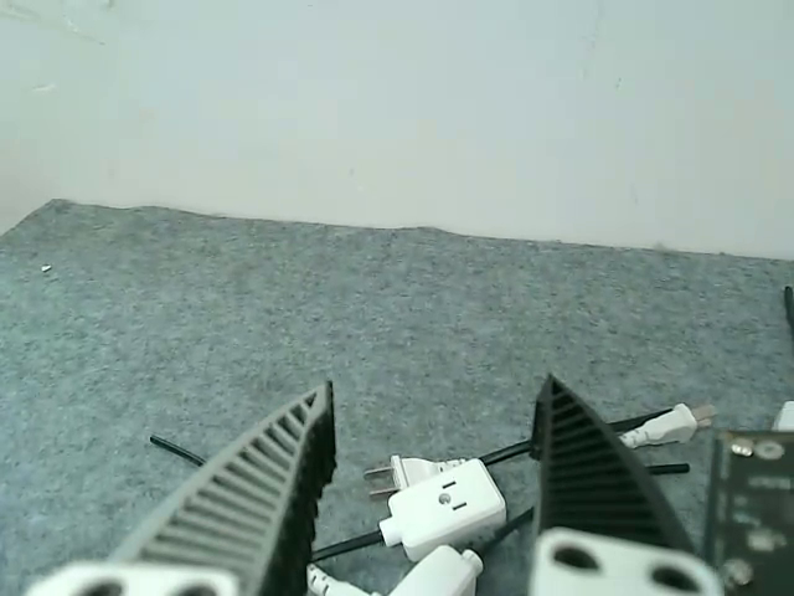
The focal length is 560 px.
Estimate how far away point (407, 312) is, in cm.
39.5
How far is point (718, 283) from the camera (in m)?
0.408
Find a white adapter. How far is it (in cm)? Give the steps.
Pixel: (455, 505)
Endpoints: (384, 538), (496, 488)
Size in the image = sqrt((496 - 384)^2 + (538 - 488)^2) = 123 px
True size: about 5.6 cm
Distance = focal length * true size / size in the image = 560 * 5.6 / 123 = 25.5 cm
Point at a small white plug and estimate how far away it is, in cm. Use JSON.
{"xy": [674, 427], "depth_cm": 28.8}
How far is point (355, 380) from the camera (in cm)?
34.6
